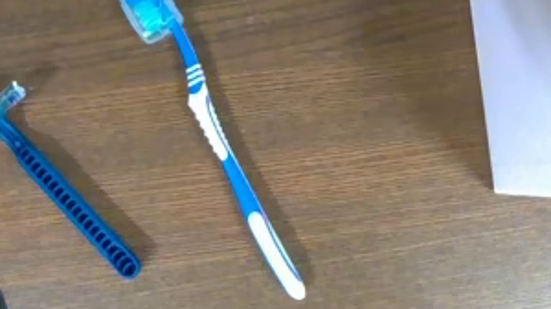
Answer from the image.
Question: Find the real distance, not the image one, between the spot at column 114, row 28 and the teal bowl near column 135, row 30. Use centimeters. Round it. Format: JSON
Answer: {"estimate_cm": null}

Question: distance camera the spot at column 267, row 262
Use centimeters. Round it. Format: JSON
Answer: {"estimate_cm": 31}

Question: Range to the blue-white toothbrush near column 208, row 133 in centimeters? Round it. Format: JSON
Answer: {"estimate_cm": 31}

Question: Report the depth value at the blue razor. Use centimeters. Round it. Format: JSON
Answer: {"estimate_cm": 31}

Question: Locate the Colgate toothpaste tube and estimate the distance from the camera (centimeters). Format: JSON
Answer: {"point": null, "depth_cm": null}

